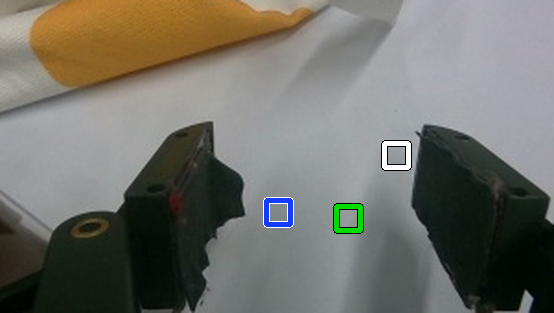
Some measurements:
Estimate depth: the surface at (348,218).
about 0.119 meters

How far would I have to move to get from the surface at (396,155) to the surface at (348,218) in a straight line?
about 0.028 meters

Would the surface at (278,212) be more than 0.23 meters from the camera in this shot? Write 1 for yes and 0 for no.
0

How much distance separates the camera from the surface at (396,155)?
about 0.130 meters

